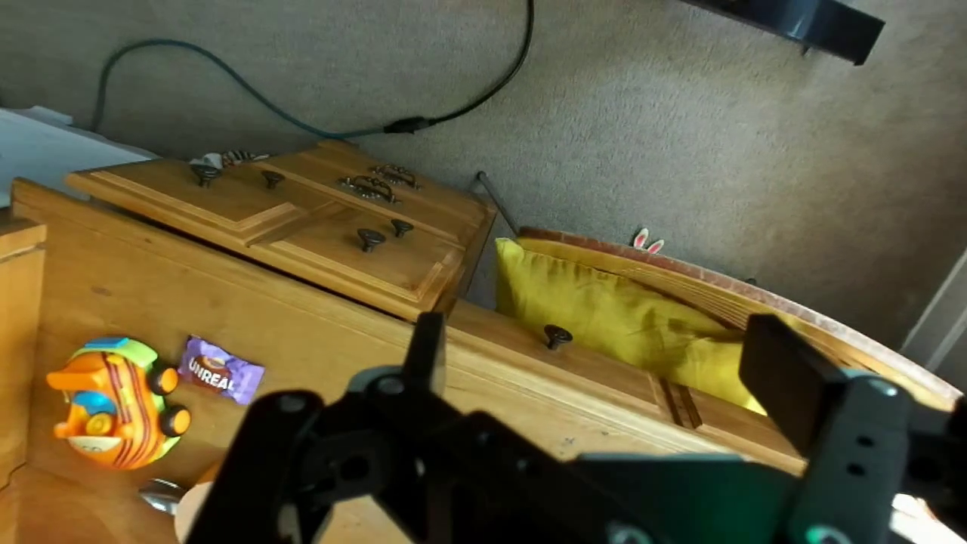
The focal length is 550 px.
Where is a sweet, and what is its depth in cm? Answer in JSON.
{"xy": [220, 370], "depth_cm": 49.5}
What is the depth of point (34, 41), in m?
1.195
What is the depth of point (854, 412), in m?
0.101
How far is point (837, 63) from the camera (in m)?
1.040
